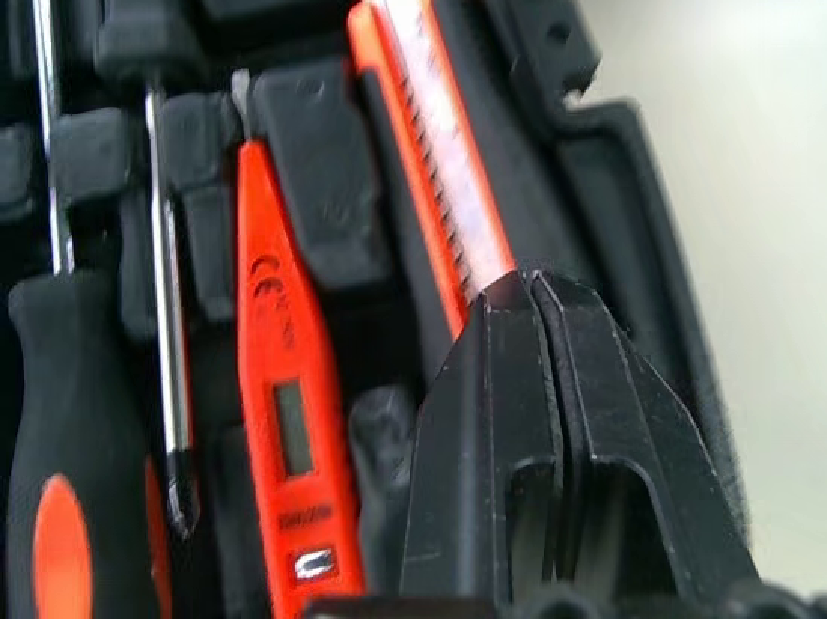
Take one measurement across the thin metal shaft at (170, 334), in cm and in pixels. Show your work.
True span ~ 9.3 cm
Endpoints: (152, 86), (185, 535)
Apparent span = sqrt((185 - 152)**2 + (535 - 86)**2) = 450 px
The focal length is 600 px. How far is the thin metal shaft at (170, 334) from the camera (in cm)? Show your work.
Depth = focal length * true span / apparent span = 600 * 9.3 / 450 = 12.4 cm
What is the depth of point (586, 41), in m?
0.122
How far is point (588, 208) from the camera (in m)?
0.117
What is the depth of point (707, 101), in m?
0.152
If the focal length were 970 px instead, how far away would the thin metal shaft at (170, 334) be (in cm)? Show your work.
Depth = focal length * true span / apparent span = 970 * 9.3 / 450 = 20.0 cm
